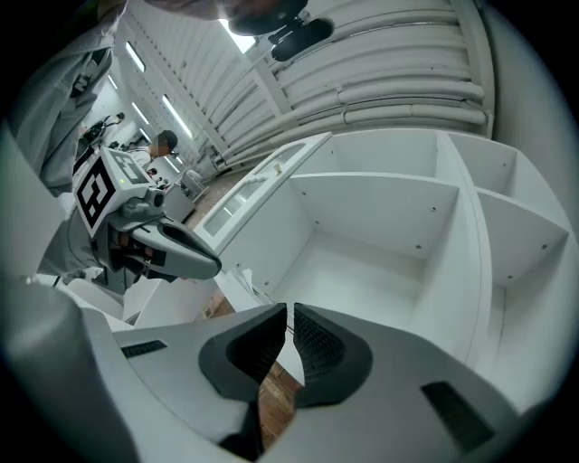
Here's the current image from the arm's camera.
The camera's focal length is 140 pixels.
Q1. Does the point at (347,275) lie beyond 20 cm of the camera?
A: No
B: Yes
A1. B

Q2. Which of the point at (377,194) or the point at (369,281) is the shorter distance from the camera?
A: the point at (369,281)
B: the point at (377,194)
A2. B

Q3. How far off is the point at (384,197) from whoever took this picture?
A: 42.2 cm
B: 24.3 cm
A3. B

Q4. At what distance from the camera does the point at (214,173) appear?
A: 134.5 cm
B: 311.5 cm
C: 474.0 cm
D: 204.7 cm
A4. B

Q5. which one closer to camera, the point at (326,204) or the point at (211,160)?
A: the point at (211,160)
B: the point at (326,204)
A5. B

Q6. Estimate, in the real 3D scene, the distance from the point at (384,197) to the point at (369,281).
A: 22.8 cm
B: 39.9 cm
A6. A

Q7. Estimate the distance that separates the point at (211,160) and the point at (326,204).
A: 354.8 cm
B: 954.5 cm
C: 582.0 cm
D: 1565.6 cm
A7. A

